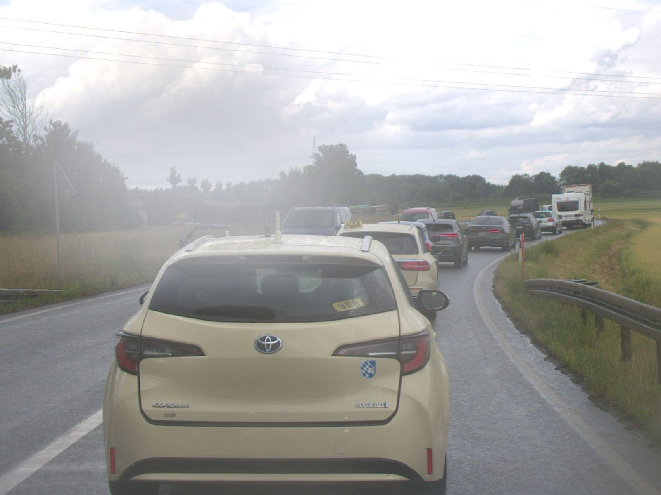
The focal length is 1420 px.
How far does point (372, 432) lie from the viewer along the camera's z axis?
20.9ft

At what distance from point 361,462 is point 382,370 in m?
0.42

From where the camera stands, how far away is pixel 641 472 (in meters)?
8.72

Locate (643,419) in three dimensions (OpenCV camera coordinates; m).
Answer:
(2.39, 1.30, 10.79)

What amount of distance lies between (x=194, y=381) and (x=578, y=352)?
9.88 meters

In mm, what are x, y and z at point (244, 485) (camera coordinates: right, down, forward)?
(-384, 1061, 6343)

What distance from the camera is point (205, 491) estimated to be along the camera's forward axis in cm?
644

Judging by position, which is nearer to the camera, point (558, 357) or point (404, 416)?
point (404, 416)

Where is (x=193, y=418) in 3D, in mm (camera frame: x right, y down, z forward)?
(-620, 772, 6436)

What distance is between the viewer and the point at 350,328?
6556 millimetres

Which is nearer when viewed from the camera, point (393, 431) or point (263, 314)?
point (393, 431)

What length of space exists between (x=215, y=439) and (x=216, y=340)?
0.44 meters

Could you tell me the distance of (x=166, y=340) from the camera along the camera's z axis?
6.54 metres

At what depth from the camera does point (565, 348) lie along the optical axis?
16.2 meters

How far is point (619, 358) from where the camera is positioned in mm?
14515

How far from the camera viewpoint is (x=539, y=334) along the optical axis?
19.1 meters

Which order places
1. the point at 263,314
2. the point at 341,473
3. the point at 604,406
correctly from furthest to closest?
the point at 604,406
the point at 263,314
the point at 341,473

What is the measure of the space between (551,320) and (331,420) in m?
13.8

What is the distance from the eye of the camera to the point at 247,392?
6.47 m

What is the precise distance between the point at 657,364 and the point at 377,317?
23.7 ft

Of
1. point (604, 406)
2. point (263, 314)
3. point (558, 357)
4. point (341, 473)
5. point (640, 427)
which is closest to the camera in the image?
point (341, 473)

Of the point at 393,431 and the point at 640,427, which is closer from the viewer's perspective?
the point at 393,431

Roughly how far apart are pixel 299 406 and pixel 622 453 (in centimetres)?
379
